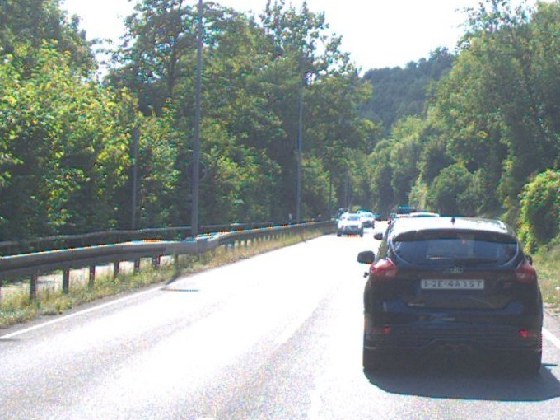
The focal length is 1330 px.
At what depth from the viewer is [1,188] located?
28.7 metres

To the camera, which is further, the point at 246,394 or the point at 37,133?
the point at 37,133

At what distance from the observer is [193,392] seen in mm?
11325

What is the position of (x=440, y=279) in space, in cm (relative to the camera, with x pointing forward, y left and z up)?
(1237, -150, -62)

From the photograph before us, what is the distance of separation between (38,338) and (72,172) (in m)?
19.5

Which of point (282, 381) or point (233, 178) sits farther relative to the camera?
point (233, 178)

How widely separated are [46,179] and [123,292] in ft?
25.9

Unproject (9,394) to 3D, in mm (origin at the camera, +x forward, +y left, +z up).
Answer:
(11488, 2240, -1464)

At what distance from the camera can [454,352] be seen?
40.3 feet

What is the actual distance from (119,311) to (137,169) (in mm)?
23383

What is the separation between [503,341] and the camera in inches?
482

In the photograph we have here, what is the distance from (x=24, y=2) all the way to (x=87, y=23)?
3266mm

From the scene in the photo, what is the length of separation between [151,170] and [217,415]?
1387 inches

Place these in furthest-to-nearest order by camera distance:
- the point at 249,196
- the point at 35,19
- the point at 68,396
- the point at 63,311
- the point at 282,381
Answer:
the point at 249,196 > the point at 35,19 > the point at 63,311 > the point at 282,381 > the point at 68,396

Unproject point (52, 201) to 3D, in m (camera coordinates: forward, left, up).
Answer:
(33.28, 5.49, 0.20)

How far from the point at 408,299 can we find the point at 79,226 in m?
25.7

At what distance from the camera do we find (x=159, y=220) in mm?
48593

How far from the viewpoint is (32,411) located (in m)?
10.3

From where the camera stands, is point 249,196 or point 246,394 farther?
point 249,196

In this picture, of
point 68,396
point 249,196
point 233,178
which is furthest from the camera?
point 249,196

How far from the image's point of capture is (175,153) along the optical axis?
54.3 m

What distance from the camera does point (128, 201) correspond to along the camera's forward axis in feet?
145

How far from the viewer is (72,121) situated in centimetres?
3801
